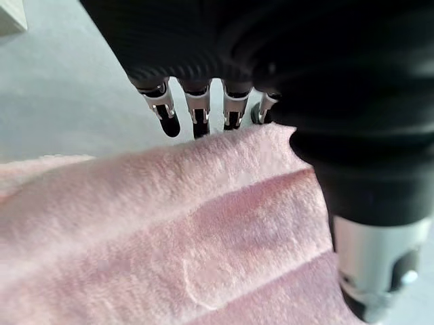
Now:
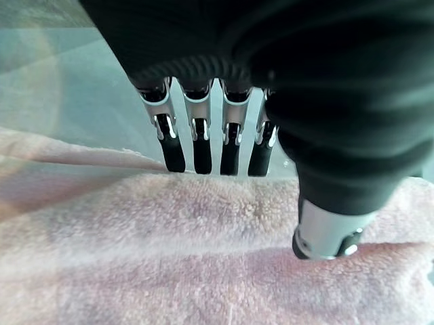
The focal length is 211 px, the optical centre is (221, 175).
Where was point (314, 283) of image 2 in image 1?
[250, 219]
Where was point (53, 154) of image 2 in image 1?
out of view
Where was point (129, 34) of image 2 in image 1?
on the gripper
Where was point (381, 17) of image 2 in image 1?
on the gripper
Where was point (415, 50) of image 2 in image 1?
on the gripper
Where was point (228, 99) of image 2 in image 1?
on the gripper
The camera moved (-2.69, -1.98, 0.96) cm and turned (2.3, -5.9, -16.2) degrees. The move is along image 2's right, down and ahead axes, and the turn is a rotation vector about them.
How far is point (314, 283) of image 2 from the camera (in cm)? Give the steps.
Match in image 1: (250, 219)
Lens distortion: small
Corrected for the turn = (250, 219) rotated by (-2.3, 5.9, 16.2) degrees = (258, 238)
Disparity in x = 258 - 314 = -56 px
Pixels from centre = 258 - 221 = 37 px
Depth = (focal length · move right - pixels from centre · move ahead) / disparity = (211 · (-2.69) - 37 · 0.96) / (-56) = (-567.59 - 35.52) / (-56) = -603.11 / (-56) = 10.8 cm
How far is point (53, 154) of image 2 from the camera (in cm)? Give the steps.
Match in image 1: out of view, so can't triangulate
Depth by eye ≈ 13.6 cm
